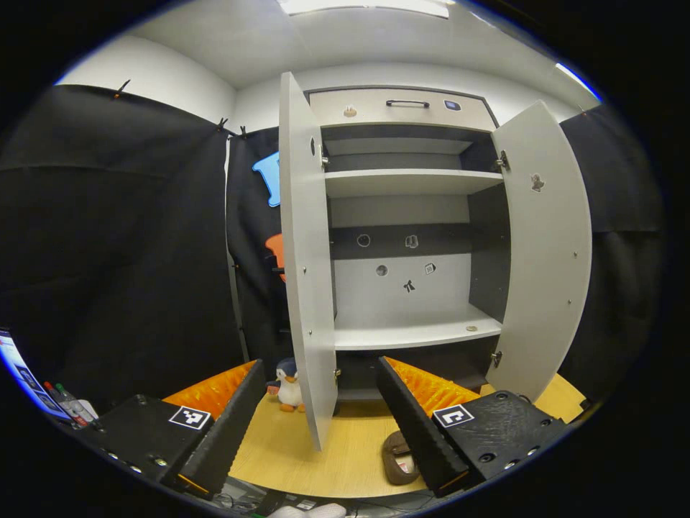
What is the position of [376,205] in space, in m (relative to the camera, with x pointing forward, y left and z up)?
(0.756, -0.108, 0.206)

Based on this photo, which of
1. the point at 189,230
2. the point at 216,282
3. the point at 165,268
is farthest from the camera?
the point at 216,282

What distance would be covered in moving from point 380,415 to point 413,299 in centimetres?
45.9

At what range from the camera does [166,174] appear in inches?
25.05

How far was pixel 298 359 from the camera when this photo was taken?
0.26 metres

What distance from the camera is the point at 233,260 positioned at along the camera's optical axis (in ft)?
3.49

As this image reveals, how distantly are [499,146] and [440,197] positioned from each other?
33.6cm

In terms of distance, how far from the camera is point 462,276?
2.500ft

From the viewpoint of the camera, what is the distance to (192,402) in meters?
0.07

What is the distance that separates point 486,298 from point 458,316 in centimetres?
11.1

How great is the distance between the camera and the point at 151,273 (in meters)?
0.60

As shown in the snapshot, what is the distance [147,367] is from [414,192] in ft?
3.85

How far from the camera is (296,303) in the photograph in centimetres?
25.4

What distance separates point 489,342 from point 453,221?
0.47 meters

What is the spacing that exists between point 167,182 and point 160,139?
221 millimetres

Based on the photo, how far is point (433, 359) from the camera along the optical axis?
66.0cm

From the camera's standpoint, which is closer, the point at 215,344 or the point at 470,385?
the point at 470,385

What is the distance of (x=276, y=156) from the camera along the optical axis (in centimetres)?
104.1

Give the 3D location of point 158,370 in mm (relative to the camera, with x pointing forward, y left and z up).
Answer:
(549, 691, -480)

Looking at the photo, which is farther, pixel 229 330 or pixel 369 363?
pixel 229 330

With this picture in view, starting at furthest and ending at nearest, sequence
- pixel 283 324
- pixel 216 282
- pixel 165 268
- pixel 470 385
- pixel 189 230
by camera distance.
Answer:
1. pixel 283 324
2. pixel 216 282
3. pixel 189 230
4. pixel 165 268
5. pixel 470 385

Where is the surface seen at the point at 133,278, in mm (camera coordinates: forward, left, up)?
(523, 706, -71)
